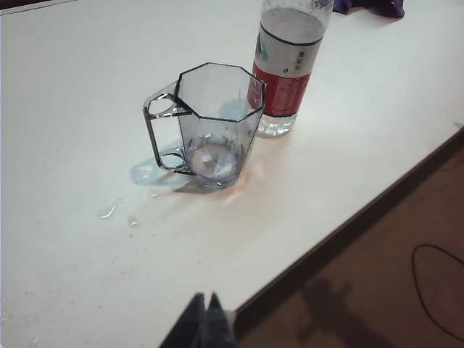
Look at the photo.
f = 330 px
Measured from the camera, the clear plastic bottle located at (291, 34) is 12 in away.
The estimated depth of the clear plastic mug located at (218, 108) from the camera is 13 in.
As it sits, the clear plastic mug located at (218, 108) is 4 in tall.
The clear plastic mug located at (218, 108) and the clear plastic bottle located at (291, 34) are 4 in apart.
